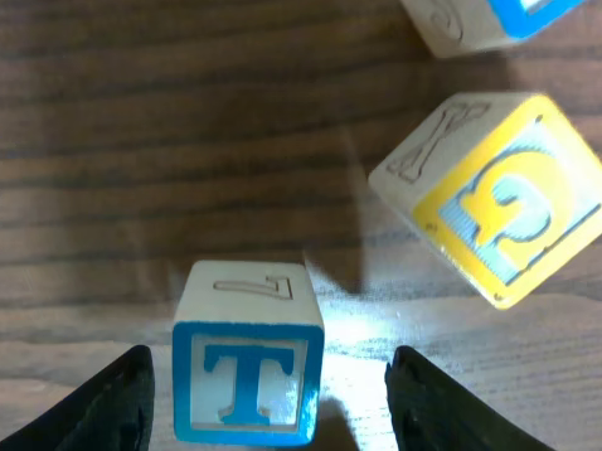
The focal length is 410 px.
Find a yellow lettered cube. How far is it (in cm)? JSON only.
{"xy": [495, 180], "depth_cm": 7.2}
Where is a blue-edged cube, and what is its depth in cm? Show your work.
Pixel: (248, 323)
Endpoints: (172, 351), (321, 356)
Size in pixels = √((321 − 172)² + (356 − 351)²) = 149 px
Physical size ≈ 2.9 cm
Distance = focal length × physical size ÷ size in pixels = 410 × 2.9 ÷ 149 = 8.0 cm
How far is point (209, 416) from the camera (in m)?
0.084
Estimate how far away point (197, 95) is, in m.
0.095
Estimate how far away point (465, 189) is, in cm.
7.2
